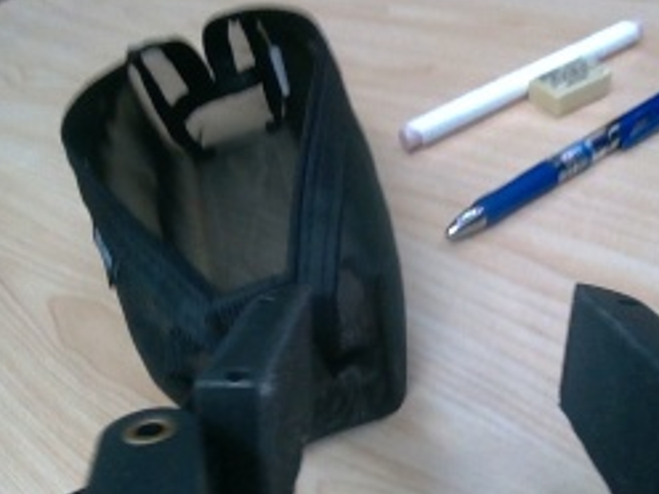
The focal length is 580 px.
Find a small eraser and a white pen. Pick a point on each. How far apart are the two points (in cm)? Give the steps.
Small eraser: at (569, 86), depth ≈ 27.0 cm
White pen: at (524, 78), depth ≈ 28.4 cm
Offset across the image ≈ 2.0 cm
Depth offset = 28.4 − 27.0 = 1.4 cm
Straight-line distance = √(offset across the image² + depth offset²) = √(2.0² + 1.4²) = 2.4 cm
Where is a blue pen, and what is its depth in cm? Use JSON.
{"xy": [575, 152], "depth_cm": 24.0}
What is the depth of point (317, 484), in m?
0.17
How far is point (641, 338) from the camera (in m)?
0.08
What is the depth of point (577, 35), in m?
0.32
